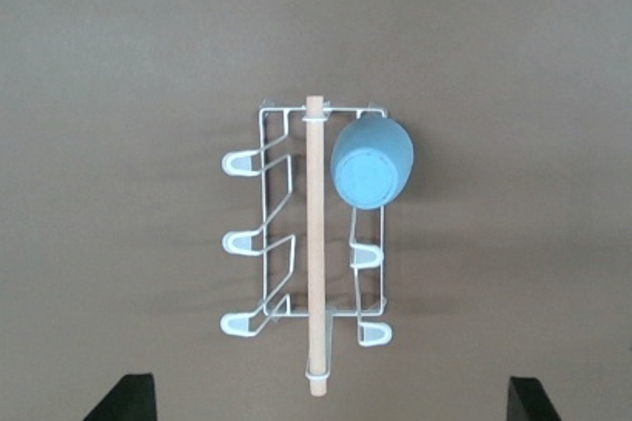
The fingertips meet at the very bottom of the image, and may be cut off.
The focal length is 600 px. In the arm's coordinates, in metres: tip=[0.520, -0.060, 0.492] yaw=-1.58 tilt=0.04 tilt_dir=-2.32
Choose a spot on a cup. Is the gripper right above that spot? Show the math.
Cup: pixel (373, 162)
Spot straight below the gripper: (346, 193)
Gap right in the picture ≈ 0.024 m
Gap up in the picture ≈ 0.045 m
Picture right, in the arm's axes = (cos(yaw), sin(yaw)) = (cos(-1.58), sin(-1.58)) = (-0.009, -1.000)
Picture up, in the arm's axes = (-sin(yaw), cos(yaw)) = (1.000, -0.009)
Move = gap right · picture right + gap up · picture up = 0.024 · (-0.009, -1.000) + 0.045 · (1.000, -0.009) = (0.045, -0.024) m
New position = tip + move = (0.520, -0.060) + (0.045, -0.024) = (0.565, -0.084) m
Distance to move = √(0.045² + (-0.024)²) = 0.051 m
Lined up (within 0.02 m)? 0.051 ≥ 0.02, so no
